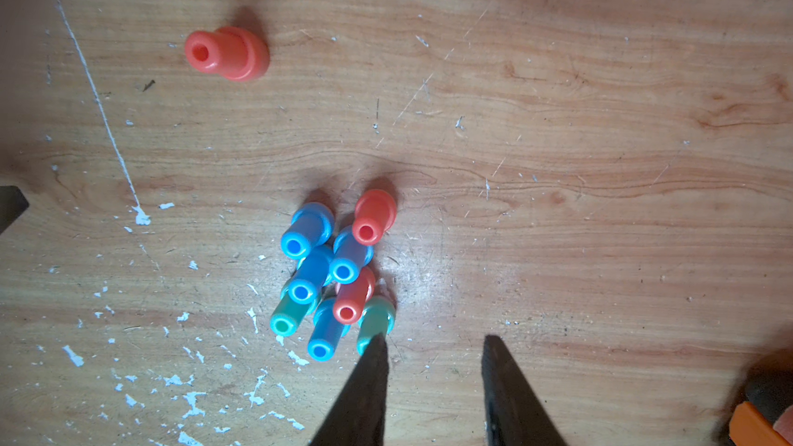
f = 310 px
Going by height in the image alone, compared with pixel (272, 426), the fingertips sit higher.
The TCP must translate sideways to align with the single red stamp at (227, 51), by 103 millimeters left.
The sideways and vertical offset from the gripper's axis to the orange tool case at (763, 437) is 231 millimeters right and 165 millimeters down.
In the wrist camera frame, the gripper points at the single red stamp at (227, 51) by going up.
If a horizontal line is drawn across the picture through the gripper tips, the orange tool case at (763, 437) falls below it.
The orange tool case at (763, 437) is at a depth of 221 millimeters.
